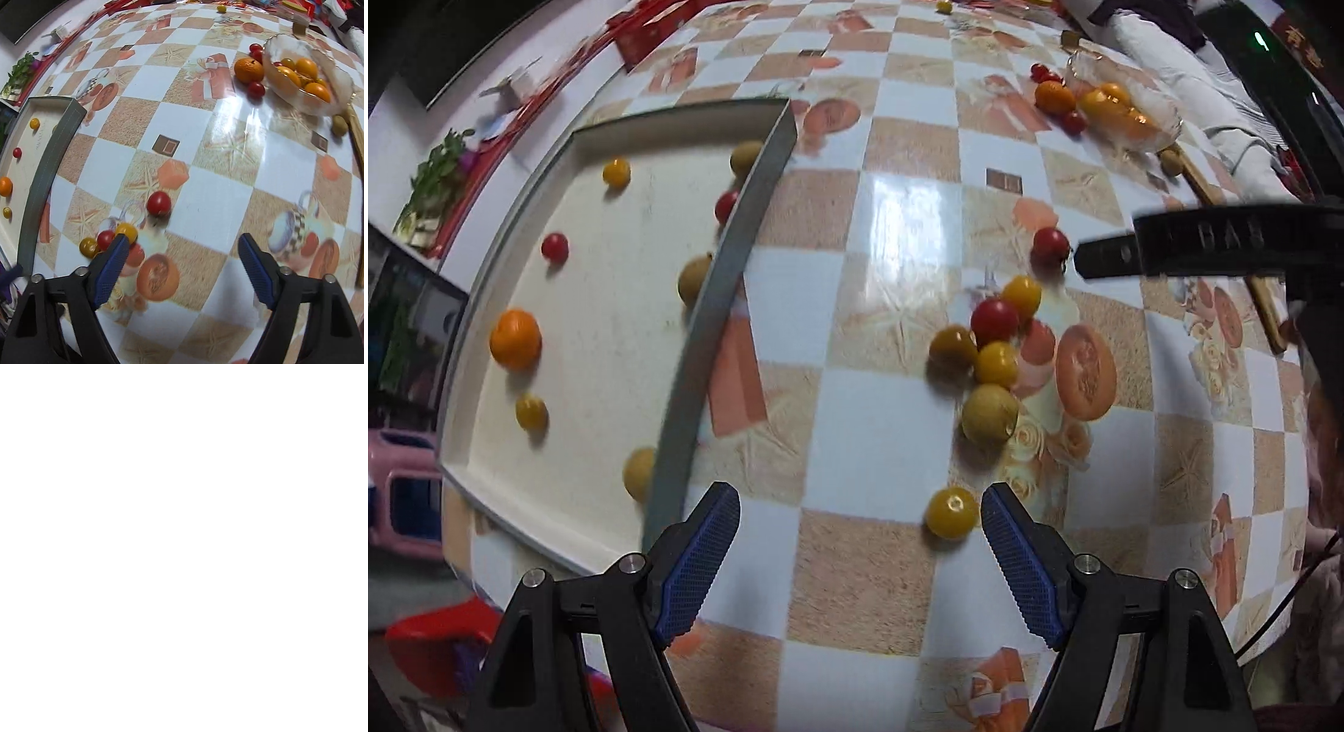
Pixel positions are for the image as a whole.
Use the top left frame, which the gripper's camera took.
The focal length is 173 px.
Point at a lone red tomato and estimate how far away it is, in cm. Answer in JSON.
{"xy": [158, 203], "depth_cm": 14.4}
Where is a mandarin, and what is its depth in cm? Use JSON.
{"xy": [248, 70], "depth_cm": 14.8}
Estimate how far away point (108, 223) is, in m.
0.170
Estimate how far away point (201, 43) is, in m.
0.198
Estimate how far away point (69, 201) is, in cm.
18.5
